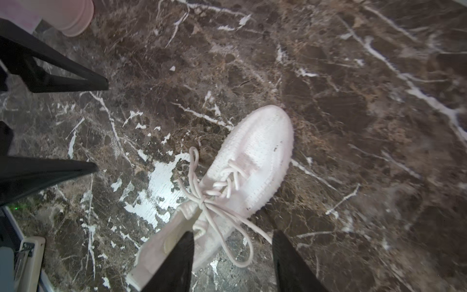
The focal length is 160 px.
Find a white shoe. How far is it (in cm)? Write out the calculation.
Position in the image: (242, 179)
Endpoints: (193, 270), (275, 106)
Size in pixels = sqrt((275 - 193)**2 + (270 - 106)**2) = 183 px
True size ~ 21.8 cm
Distance = focal length * true size / size in pixels = 160 * 21.8 / 183 = 19.1 cm
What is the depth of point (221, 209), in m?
0.18
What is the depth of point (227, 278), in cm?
22.9
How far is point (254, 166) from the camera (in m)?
0.21
